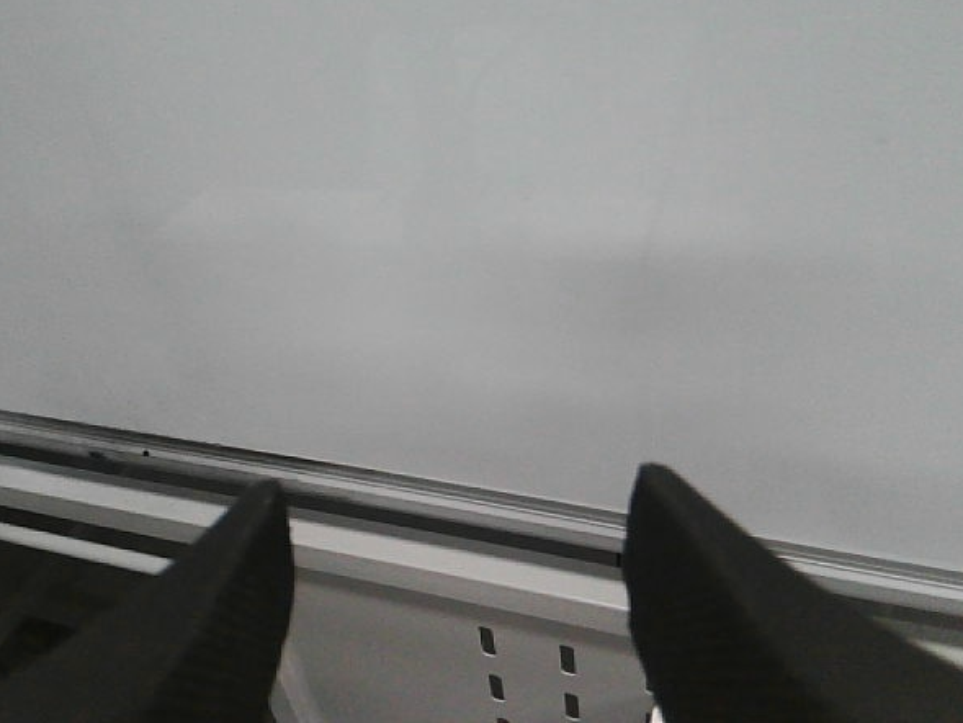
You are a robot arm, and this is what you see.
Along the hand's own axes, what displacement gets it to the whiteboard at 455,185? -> 0.0 cm to the left, 2.3 cm up and 14.0 cm forward, gripper frame.
